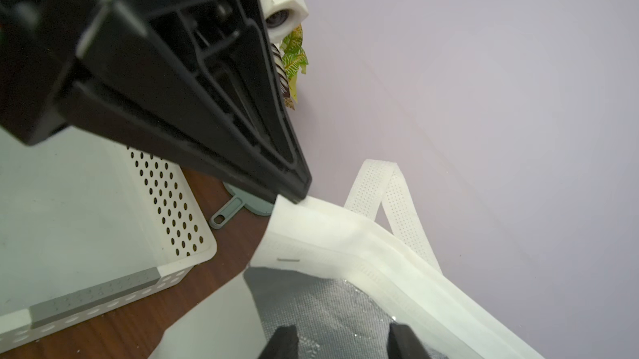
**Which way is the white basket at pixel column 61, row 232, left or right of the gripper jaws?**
left

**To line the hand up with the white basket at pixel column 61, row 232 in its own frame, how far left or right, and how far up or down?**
0.302 metres to the left, 0.089 metres down

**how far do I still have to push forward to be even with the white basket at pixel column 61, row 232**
approximately 0.185 metres

